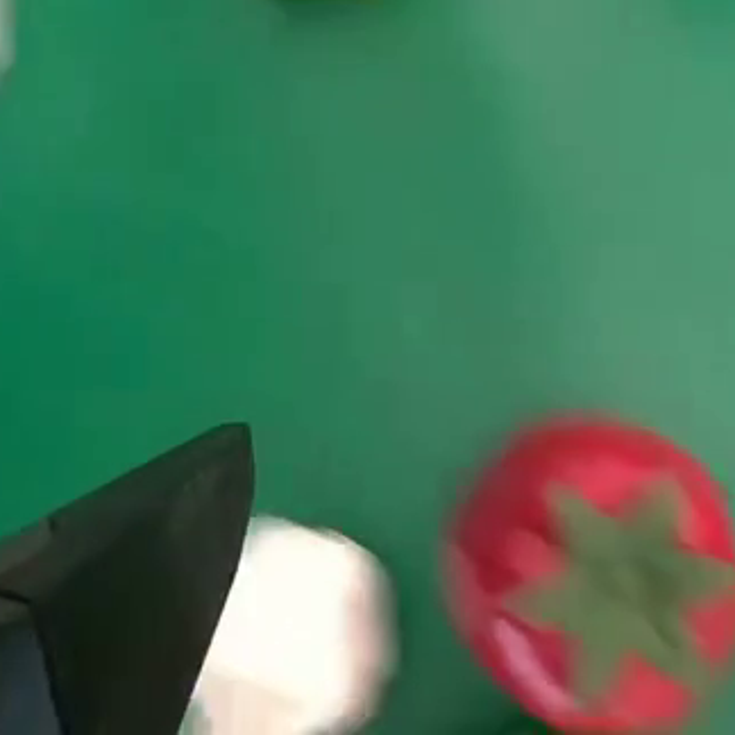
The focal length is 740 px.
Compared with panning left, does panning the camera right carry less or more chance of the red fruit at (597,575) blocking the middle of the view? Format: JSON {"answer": "more"}
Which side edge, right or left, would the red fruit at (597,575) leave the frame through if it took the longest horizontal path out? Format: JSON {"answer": "left"}
